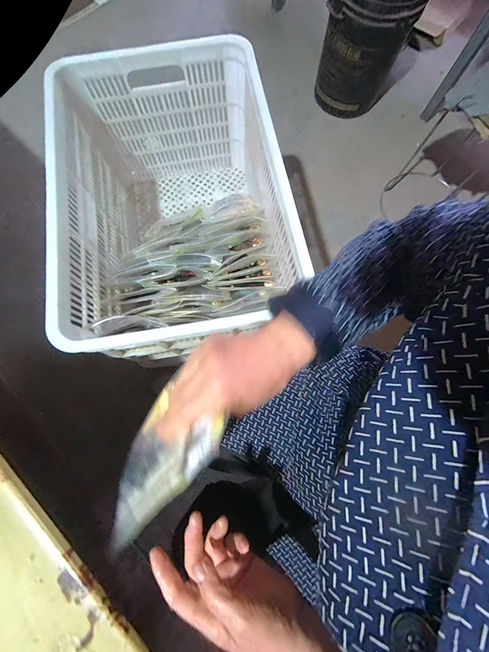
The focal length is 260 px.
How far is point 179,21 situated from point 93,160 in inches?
61.73

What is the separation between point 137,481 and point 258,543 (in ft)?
1.20

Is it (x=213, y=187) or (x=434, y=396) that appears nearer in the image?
(x=434, y=396)

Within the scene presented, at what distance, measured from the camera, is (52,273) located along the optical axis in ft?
1.37

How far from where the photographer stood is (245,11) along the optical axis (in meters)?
1.39

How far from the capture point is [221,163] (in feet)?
2.60

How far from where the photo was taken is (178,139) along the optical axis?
706 millimetres

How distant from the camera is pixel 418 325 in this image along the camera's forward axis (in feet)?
0.58

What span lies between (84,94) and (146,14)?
1512 millimetres

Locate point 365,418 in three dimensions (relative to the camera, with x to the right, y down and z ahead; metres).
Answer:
(0.085, 0.065, 0.184)

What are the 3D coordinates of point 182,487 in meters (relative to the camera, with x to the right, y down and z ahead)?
(-0.047, 0.123, 0.199)

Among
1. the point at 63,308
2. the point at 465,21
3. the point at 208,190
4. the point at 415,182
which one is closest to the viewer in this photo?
the point at 63,308

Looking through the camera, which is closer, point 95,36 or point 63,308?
point 63,308

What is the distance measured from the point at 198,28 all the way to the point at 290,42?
0.56 metres

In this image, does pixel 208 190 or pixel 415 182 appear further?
pixel 415 182

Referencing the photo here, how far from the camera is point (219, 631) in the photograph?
22.7 cm

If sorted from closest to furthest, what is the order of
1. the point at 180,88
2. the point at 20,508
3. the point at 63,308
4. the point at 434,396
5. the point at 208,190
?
the point at 434,396 < the point at 20,508 < the point at 63,308 < the point at 180,88 < the point at 208,190

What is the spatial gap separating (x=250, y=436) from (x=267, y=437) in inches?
1.16

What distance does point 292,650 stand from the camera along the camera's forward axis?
225mm

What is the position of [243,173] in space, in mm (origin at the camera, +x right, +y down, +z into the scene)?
(-3, -473, 807)

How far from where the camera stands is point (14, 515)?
25.6 cm

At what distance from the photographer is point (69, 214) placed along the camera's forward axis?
475 mm

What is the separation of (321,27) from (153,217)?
55.21 inches
